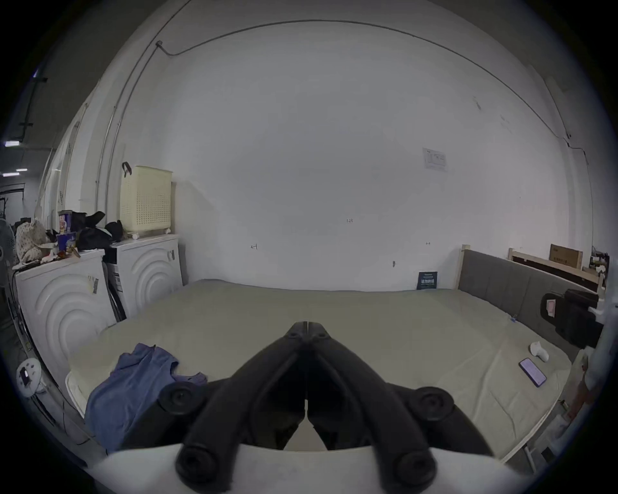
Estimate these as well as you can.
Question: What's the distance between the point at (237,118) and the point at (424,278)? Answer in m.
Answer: Just about 1.859 meters.

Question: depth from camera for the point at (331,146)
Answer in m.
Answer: That's 1.096 meters.

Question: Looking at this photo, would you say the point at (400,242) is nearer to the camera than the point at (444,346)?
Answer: No

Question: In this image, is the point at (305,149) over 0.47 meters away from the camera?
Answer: Yes

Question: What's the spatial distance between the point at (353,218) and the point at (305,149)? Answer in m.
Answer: Around 0.566 meters.

